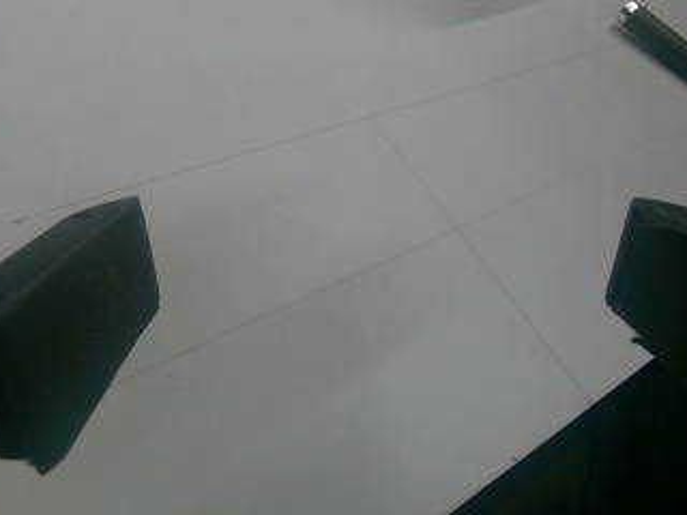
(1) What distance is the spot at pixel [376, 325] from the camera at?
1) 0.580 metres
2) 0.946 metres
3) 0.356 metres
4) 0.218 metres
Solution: 4
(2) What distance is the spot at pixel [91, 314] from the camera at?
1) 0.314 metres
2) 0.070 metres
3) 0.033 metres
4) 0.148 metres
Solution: 2
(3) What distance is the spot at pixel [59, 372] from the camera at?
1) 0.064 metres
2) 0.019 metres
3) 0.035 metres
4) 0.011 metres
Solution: 1
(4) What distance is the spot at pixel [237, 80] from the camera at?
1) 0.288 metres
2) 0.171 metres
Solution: 1
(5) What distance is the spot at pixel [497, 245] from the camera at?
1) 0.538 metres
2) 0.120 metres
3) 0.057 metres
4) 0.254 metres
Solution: 4
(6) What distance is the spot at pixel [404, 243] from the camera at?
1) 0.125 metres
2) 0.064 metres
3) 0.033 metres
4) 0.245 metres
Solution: 4
